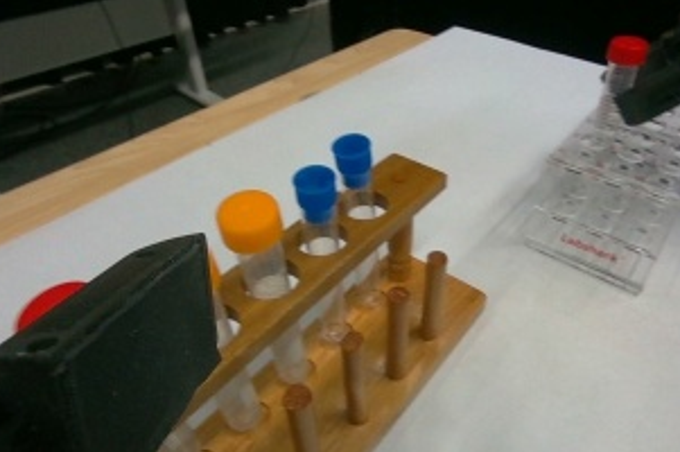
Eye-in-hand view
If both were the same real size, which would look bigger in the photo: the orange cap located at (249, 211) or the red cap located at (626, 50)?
the orange cap
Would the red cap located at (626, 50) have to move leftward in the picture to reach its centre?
yes
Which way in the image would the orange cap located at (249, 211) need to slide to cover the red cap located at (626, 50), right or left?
right
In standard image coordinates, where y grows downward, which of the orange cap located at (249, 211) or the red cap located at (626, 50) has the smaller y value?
the red cap
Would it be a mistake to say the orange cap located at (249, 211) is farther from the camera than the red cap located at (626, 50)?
yes
